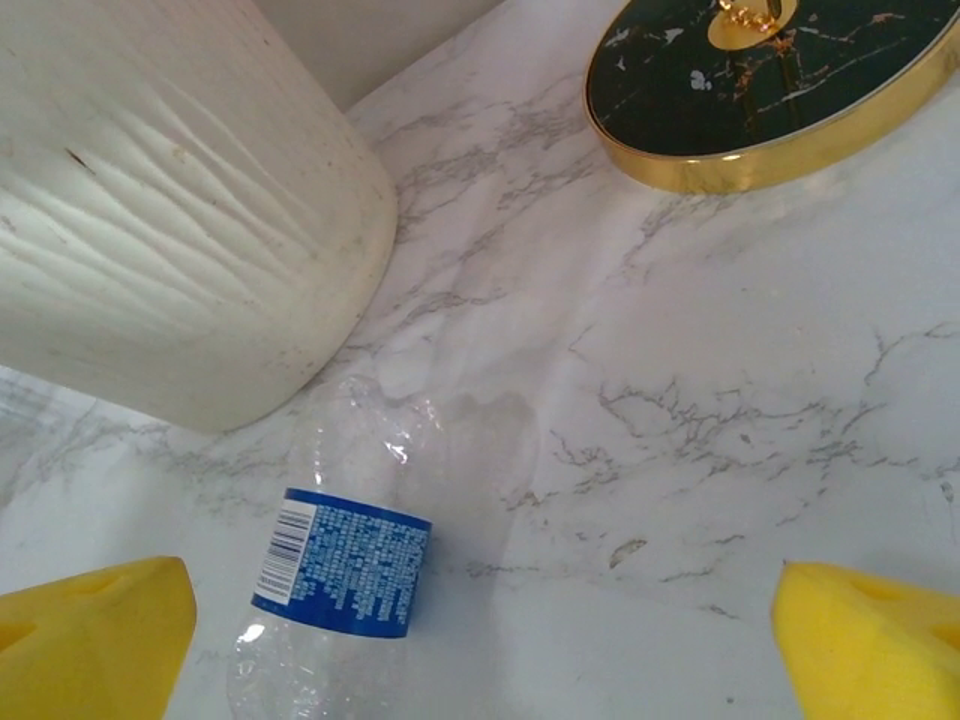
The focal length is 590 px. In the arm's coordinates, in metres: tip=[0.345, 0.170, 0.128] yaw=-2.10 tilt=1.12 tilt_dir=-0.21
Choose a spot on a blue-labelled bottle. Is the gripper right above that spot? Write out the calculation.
Blue-labelled bottle: at (345, 578)
Going straight down, the gripper lands at: (691, 670)
Error right in the picture ≈ -0.095 m
Error up in the picture ≈ 0.028 m
Picture right, in the arm's axes = (cos(yaw), sin(yaw)) = (cos(-2.10), sin(-2.10)) = (-0.505, -0.863)
Picture up, in the arm's axes = (-sin(yaw), cos(yaw)) = (0.863, -0.505)
Move = error right × picture right + error up × picture up = -0.095 × (-0.505, -0.863) + 0.028 × (0.863, -0.505) = (0.072, 0.068) m
Goal = tip + move = (0.345, 0.170) + (0.072, 0.068) = (0.417, 0.238) m
Distance to move = √(0.072² + 0.068²) = 0.099 m
Lined up (within 0.02 m)? 0.099 ≥ 0.02, so no
